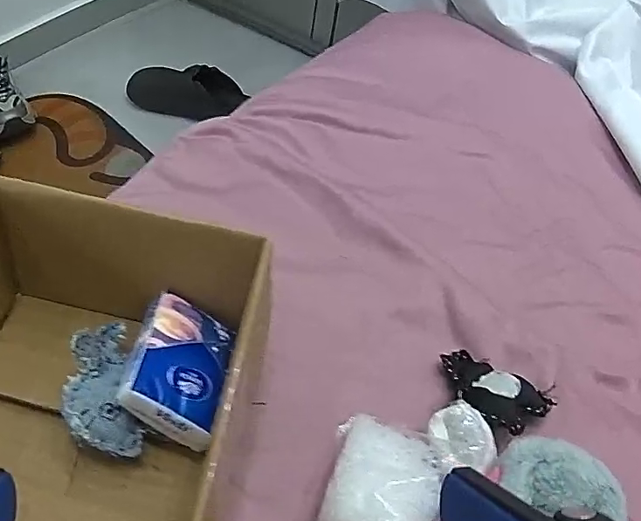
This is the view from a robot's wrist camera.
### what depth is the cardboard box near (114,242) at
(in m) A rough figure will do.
0.32 meters

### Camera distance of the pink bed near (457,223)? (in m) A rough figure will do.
0.46 meters

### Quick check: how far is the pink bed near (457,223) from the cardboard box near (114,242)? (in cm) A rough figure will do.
25 centimeters

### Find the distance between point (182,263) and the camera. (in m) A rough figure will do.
0.32 meters

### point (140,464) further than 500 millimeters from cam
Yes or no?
no

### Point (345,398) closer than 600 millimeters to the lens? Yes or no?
yes

